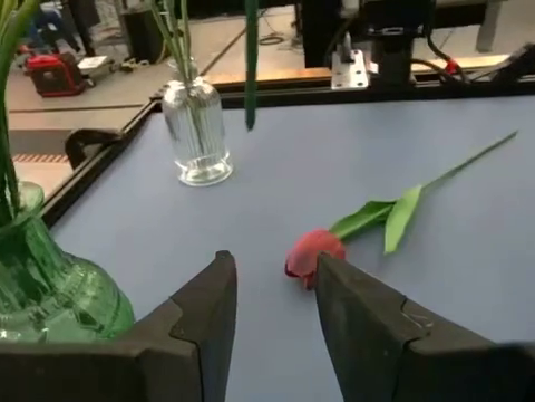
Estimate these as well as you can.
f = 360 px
Would telling the robot to swing its gripper leftward in the camera frame send it away from it or toward it, with respect to the green vase? Format: JSON
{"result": "toward it"}

Which way must the camera pan, left or right, for the green vase to arrive at the middle of the frame? Format: JSON
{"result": "left"}

